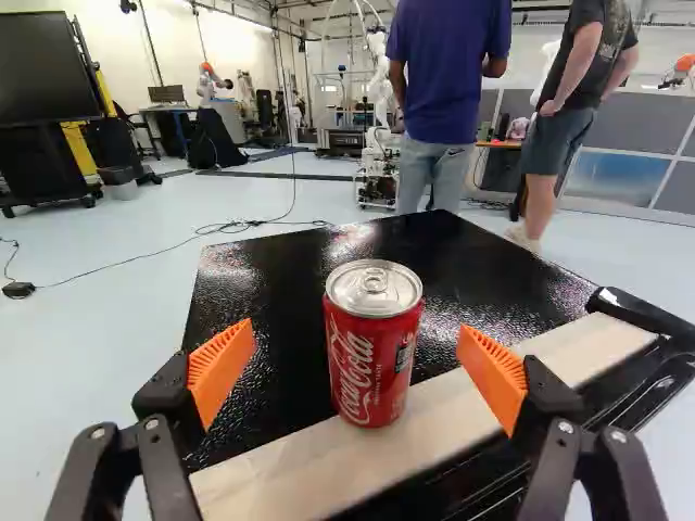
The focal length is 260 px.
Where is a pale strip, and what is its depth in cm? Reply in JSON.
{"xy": [321, 469], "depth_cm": 16.0}
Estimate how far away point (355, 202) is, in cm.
312.1
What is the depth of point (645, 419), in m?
0.20
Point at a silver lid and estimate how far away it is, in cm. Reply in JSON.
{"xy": [373, 288], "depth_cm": 14.0}
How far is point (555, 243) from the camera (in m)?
2.24
